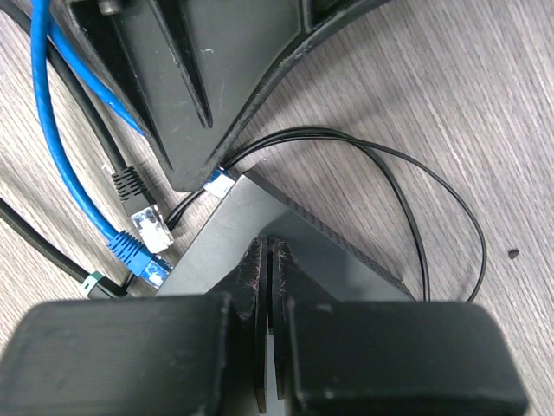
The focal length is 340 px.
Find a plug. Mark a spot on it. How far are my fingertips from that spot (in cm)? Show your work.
Where the fingertips would meet: at (271, 248), depth ≈ 14.9 cm
Plug: at (137, 199), depth ≈ 16.8 cm
Forward = object depth - fingertip depth = 16.8 - 14.9 = 1.9 cm
Right of the fingertips ≈ -6.7 cm
Down from the fingertips ≈ -2.2 cm
Straight-line distance = sqrt(forward^2 + right^2 + down^2) = sqrt(1.9^2 + (-6.7)^2 + (-2.2)^2) = 7.3 cm
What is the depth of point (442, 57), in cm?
15.1
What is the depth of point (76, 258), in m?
0.19
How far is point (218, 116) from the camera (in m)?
0.12
